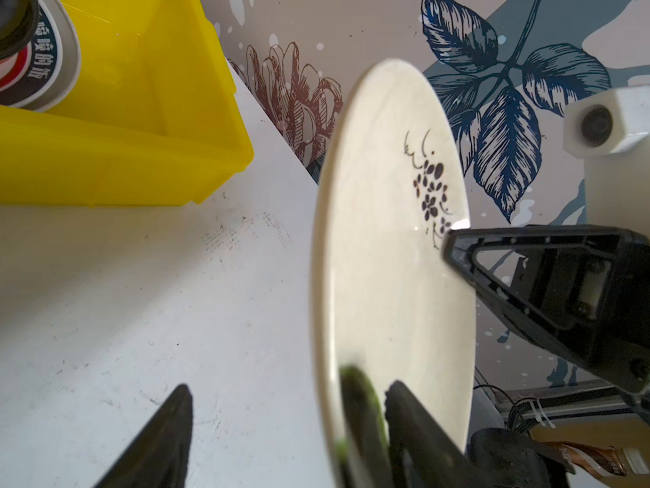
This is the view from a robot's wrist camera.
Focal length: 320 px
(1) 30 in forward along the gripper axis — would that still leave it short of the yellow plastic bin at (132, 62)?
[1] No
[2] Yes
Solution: [1]
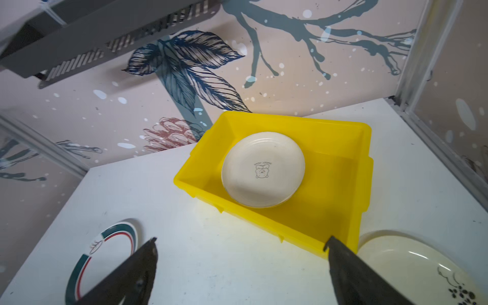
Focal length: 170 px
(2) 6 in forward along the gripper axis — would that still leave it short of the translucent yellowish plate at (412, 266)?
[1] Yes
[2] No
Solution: [2]
